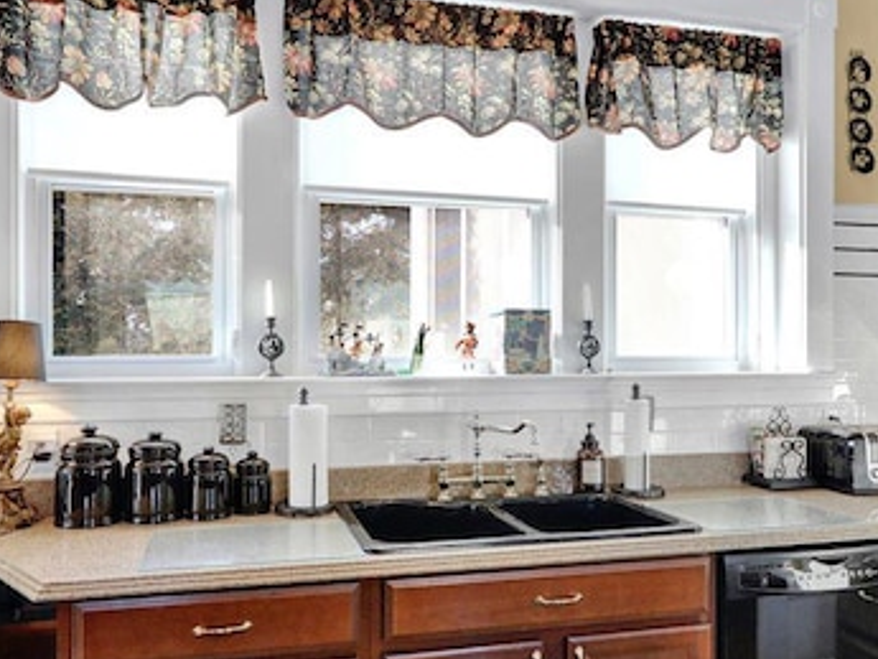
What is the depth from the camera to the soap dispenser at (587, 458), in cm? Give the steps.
Opposite edges: (590, 422), (590, 493)
True size across the line of sight ≈ 23.0 cm
Apparent size = 493 - 422 = 71 px
Focal length ≈ 840 px
Depth = focal length × true size / apparent size = 840 × 23.0 / 71 = 272.1 cm
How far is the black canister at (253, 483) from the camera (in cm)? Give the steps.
Opposite edges: (251, 450), (254, 515)
True size across the line of sight ≈ 18.6 cm
Apparent size = √((254 - 251)² + (515 - 450)²) = 65 px
Depth = focal length × true size / apparent size = 840 × 18.6 / 65 = 240.4 cm
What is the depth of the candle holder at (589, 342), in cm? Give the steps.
Opposite edges: (592, 319), (587, 373)
True size across the line of sight ≈ 18.2 cm
Apparent size = √((592 - 587)² + (373 - 319)²) = 54 px
Depth = focal length × true size / apparent size = 840 × 18.2 / 54 = 283.1 cm
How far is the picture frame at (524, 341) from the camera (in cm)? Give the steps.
Opposite edges: (527, 309), (527, 374)
True size across the line of sight ≈ 21.4 cm
Apparent size = 374 - 309 = 65 px
Depth = focal length × true size / apparent size = 840 × 21.4 / 65 = 276.6 cm
